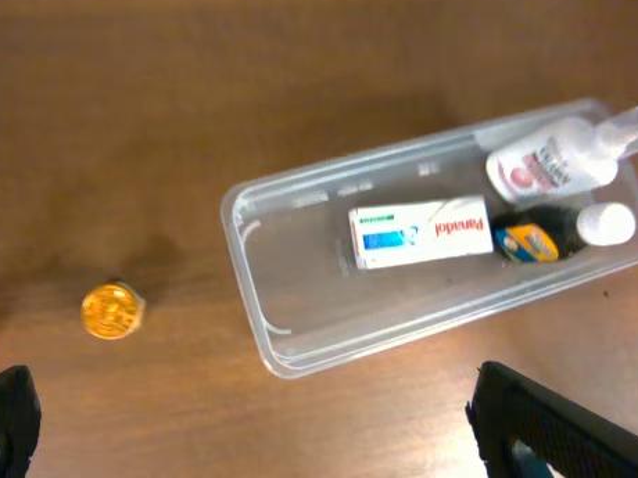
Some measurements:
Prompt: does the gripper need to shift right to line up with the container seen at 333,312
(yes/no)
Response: Yes.

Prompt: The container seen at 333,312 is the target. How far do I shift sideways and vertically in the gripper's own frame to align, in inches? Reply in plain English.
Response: To line the gripper up with the container seen at 333,312 in its own frame, it should move 2.6 inches to the right and 6.7 inches down.

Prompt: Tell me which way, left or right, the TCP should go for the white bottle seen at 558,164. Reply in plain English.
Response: To line up with the white bottle seen at 558,164, the gripper must shift right.

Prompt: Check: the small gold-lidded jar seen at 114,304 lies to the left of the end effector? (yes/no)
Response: Yes.

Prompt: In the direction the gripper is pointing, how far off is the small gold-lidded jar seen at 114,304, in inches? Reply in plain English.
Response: Depth-wise, along the approach, the small gold-lidded jar seen at 114,304 lies in front of the fingers by 7.8 inches.

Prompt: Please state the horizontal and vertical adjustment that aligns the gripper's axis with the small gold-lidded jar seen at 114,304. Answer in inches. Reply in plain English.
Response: Aligning the claw with the small gold-lidded jar seen at 114,304 in the gripper frame takes 4.1 inches to the left and 4.7 inches down.

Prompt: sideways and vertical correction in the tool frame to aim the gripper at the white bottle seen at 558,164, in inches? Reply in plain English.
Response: The in-plane displacement from the gripper axis to the white bottle seen at 558,164 amounts to 9.5 inches to the right and 1.5 inches down.

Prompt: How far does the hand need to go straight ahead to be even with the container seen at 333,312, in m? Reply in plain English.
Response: The approach-axis offset between the TCP and the container seen at 333,312 is 0.258 metres.

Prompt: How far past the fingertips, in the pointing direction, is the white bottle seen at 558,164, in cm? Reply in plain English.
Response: Ignoring sideways offset, the white bottle seen at 558,164 is ahead of the fingertips along the gripper's pointing direction by 27.8 centimetres.

